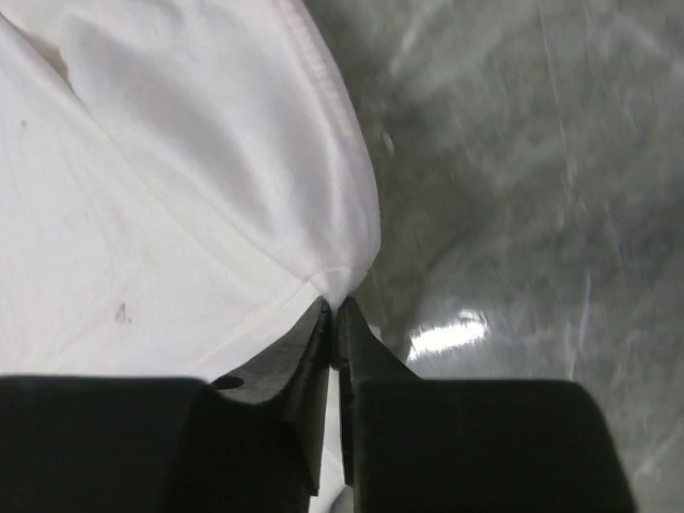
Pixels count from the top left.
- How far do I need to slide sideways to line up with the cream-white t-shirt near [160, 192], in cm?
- 10.7 cm left, roughly.
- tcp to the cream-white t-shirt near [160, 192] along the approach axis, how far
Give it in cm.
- Still 10.3 cm.
